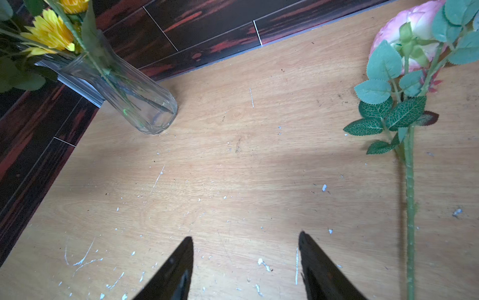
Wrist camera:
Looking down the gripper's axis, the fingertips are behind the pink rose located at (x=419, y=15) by 18.3 cm.
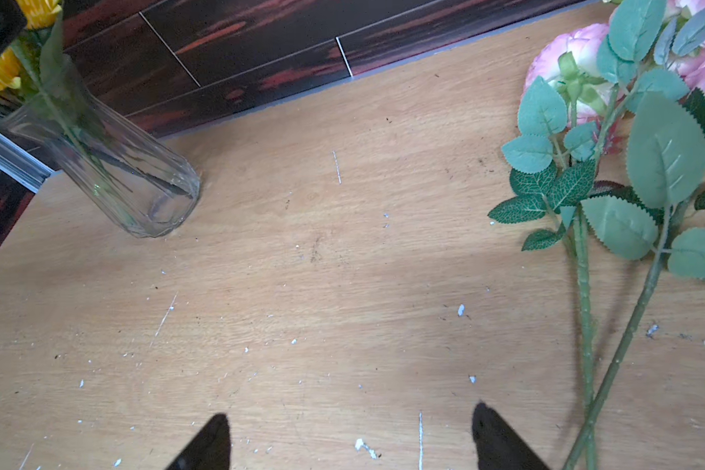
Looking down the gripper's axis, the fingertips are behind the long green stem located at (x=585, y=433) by 6.1 cm.
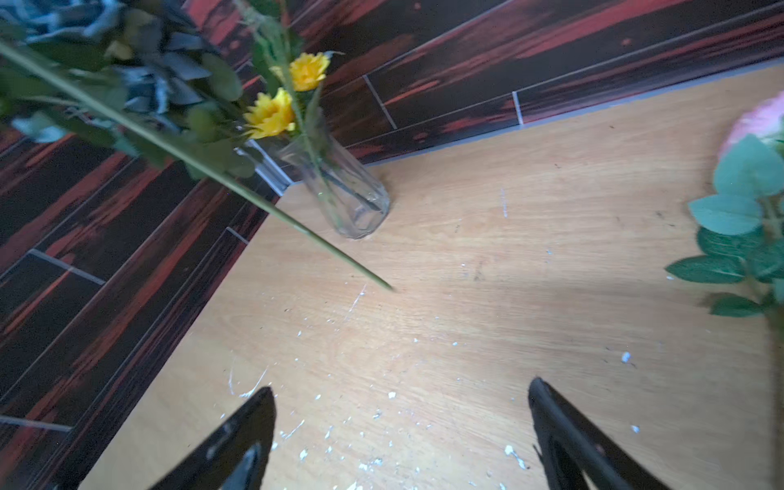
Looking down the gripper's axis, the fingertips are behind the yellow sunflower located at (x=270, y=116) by 30.9 cm.
